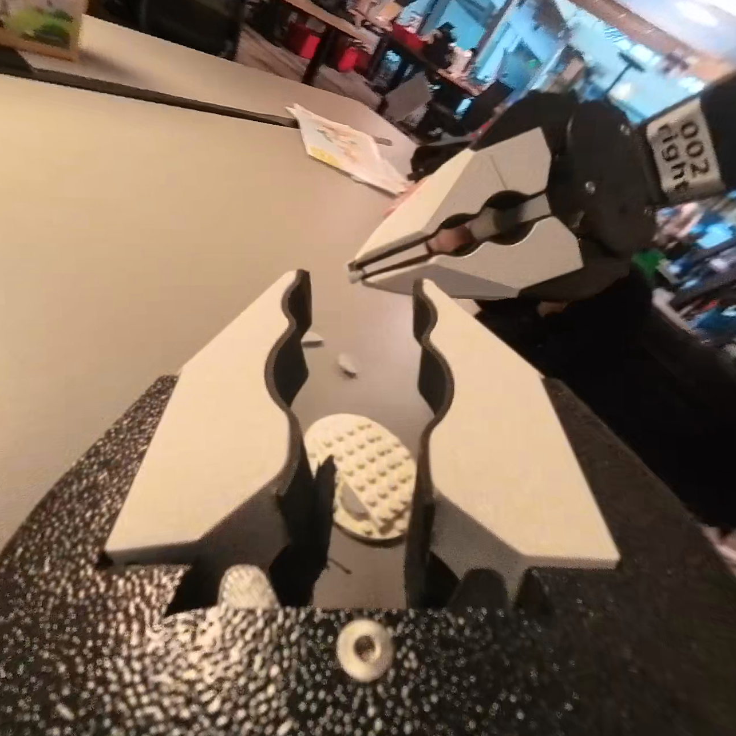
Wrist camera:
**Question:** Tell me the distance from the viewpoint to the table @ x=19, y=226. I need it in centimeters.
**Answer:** Approx. 21.2 cm

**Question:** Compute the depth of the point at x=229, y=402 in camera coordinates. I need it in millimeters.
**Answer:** Approx. 88 mm

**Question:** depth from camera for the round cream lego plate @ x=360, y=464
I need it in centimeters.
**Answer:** Approx. 21.6 cm

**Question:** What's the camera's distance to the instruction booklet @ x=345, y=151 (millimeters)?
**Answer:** Approx. 570 mm

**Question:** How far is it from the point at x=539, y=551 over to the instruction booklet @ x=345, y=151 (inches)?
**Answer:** Approx. 23.3 in

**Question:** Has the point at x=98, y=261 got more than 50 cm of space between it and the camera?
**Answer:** No

